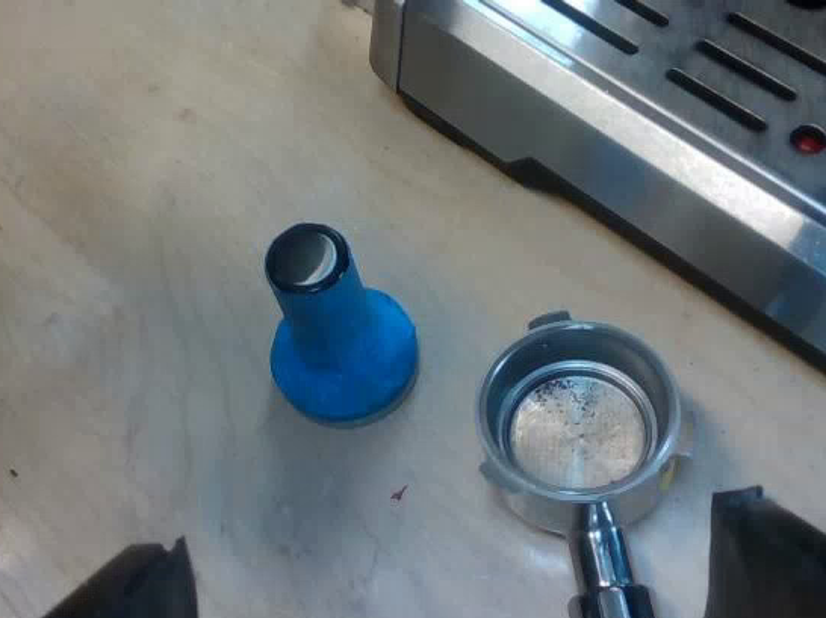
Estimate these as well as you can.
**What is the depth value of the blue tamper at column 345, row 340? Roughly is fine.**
The camera is 29 cm from the blue tamper at column 345, row 340.

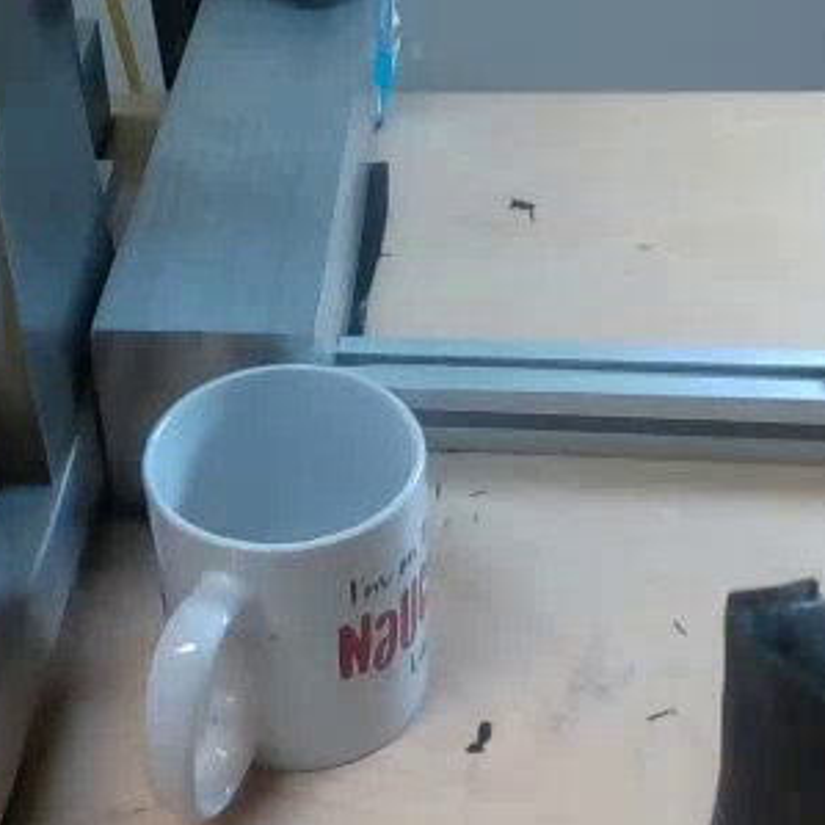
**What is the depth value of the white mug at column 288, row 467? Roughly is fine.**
The camera is 52 cm from the white mug at column 288, row 467.

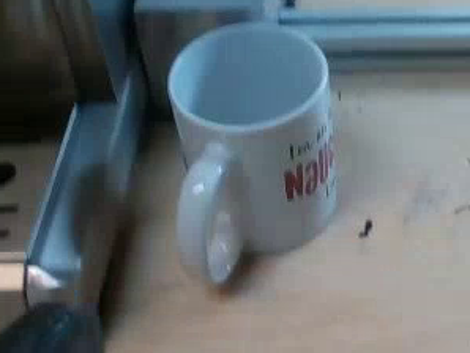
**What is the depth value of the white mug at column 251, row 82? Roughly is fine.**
The camera is 52 cm from the white mug at column 251, row 82.

